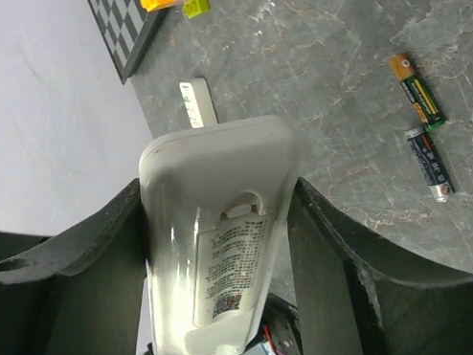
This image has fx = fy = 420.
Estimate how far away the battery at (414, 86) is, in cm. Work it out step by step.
Physical size ~ 4.1 cm
Edge pixels: (396, 55), (437, 126)
Size in pixels = sqrt((437 - 396)**2 + (126 - 55)**2) = 82 px
Distance = focal length * physical size / size in pixels = 420 * 4.1 / 82 = 21.0 cm
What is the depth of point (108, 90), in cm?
78.4
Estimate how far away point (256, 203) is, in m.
0.125
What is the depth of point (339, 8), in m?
0.244
